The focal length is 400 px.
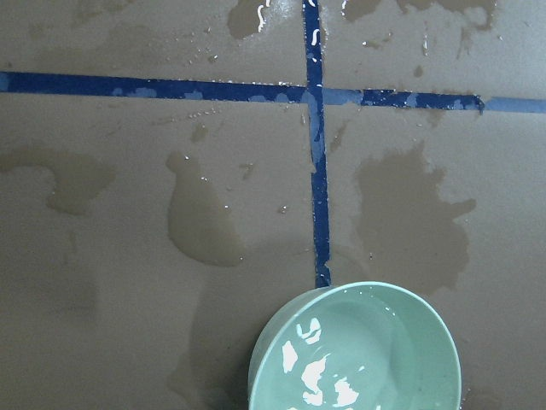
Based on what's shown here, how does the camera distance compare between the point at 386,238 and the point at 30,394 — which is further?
the point at 386,238

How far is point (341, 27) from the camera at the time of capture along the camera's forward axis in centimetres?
24.0

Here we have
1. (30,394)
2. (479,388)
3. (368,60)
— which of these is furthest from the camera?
(479,388)

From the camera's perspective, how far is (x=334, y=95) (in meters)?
0.238

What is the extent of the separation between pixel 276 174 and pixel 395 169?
0.260 ft

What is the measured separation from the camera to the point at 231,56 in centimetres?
21.9

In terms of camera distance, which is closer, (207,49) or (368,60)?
(207,49)

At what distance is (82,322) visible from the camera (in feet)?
0.646

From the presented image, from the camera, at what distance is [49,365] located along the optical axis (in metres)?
0.192

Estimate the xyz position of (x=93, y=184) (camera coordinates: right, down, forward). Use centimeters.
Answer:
(-9.0, -1.2, 19.8)

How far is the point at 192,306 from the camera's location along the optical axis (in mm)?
214

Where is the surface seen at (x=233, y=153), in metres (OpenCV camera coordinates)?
(-0.022, -0.030, 0.220)

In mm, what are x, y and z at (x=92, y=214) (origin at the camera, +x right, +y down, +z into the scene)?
(-90, 4, 198)

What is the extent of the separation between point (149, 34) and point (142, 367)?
17.3 cm

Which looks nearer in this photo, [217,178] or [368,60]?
[217,178]

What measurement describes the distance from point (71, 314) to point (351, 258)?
156mm

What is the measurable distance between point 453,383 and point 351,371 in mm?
55

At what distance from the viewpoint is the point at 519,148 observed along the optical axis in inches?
11.15

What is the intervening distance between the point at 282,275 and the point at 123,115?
122 millimetres

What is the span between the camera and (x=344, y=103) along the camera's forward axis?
241 mm

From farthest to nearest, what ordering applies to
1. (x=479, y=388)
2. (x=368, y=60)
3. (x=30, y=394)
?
(x=479, y=388) > (x=368, y=60) > (x=30, y=394)

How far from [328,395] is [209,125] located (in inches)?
6.61

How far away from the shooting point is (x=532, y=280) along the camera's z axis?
28.7 cm
